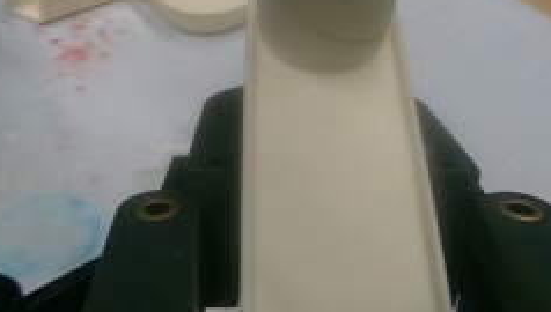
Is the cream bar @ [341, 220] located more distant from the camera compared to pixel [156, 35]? Nope.
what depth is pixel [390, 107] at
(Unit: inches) 3.4
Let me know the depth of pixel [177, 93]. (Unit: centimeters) 30.5
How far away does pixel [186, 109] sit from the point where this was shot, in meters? 0.298
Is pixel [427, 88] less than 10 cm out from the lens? Nope.
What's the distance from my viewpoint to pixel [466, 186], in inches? 3.3
